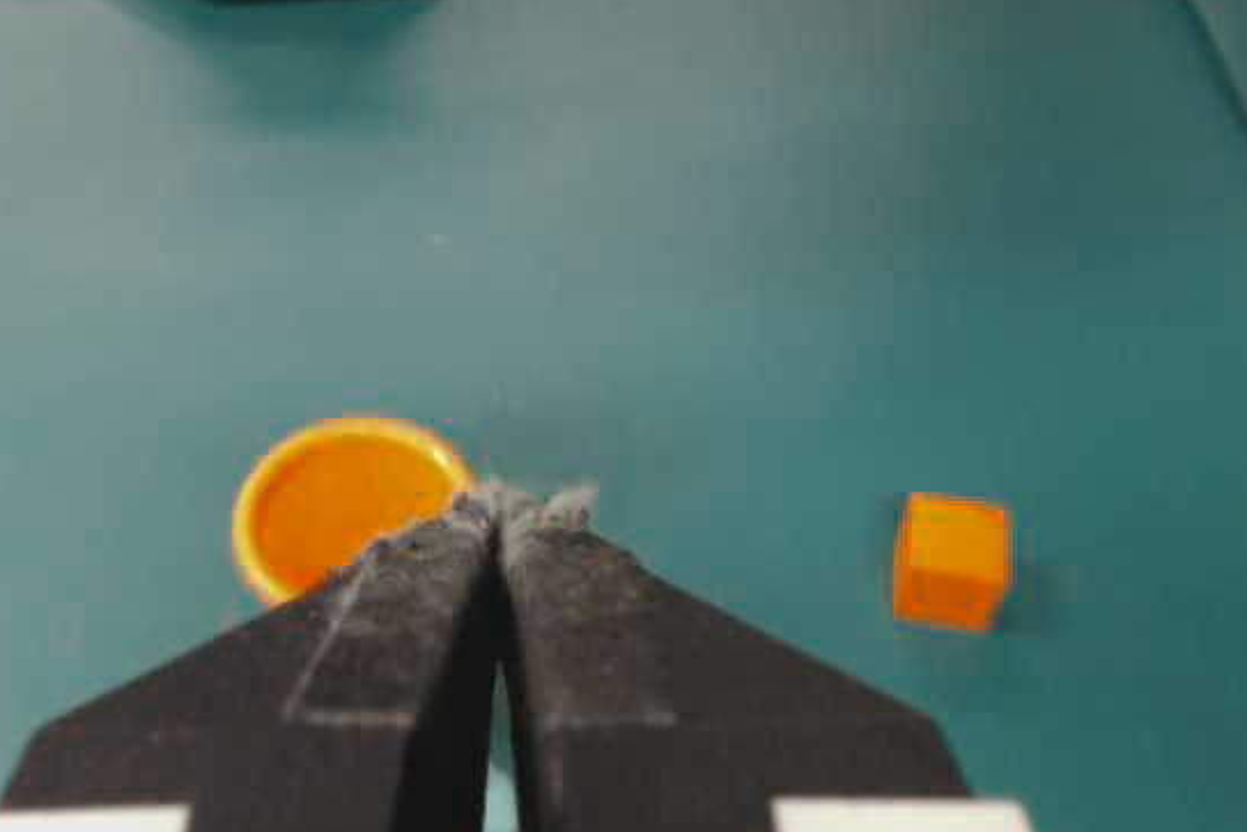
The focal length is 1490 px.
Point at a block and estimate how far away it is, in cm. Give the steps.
Position in the image: (951, 561)
Edges: (945, 627), (964, 498)
Size in the image = sqrt((964 - 945)^2 + (627 - 498)^2) = 130 px
Actual size: about 3.8 cm
Depth = focal length * actual size / size in the image = 1490 * 3.8 / 130 = 43.6 cm
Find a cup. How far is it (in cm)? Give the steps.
Position in the image: (341, 504)
Edges: (236, 549), (435, 435)
Size in the image = sqrt((435 - 236)^2 + (549 - 435)^2) = 229 px
Actual size: about 5.6 cm
Depth = focal length * actual size / size in the image = 1490 * 5.6 / 229 = 36.4 cm
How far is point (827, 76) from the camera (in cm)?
55.8
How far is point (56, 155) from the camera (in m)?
0.52
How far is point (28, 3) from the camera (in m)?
0.57
